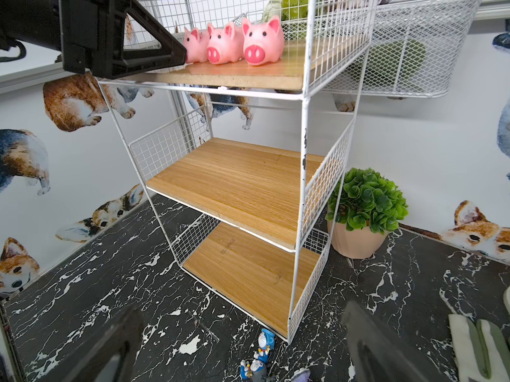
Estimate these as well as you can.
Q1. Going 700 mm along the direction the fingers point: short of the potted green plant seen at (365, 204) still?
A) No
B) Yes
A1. A

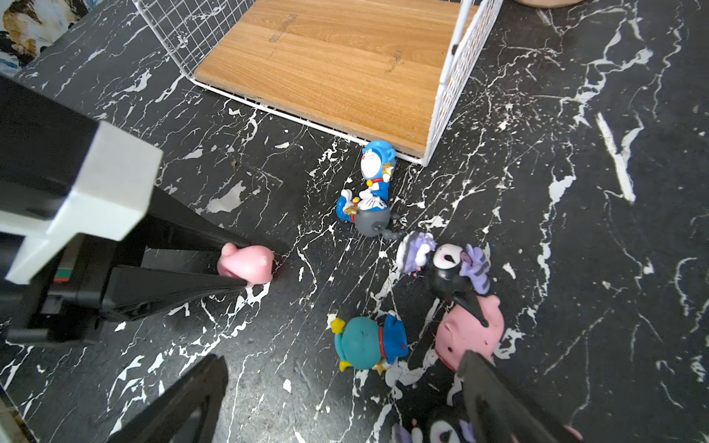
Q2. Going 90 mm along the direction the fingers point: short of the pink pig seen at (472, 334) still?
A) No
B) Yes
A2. A

